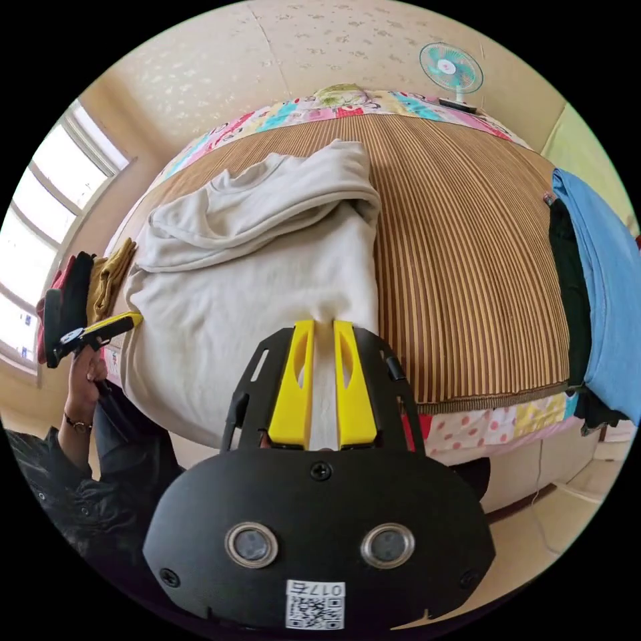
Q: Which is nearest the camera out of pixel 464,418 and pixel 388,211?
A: pixel 464,418
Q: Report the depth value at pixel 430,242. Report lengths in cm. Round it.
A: 21 cm
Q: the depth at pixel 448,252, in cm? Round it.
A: 21 cm
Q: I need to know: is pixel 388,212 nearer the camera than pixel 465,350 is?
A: no
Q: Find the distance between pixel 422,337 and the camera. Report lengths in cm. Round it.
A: 18 cm
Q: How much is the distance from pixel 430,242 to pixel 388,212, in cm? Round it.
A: 8 cm
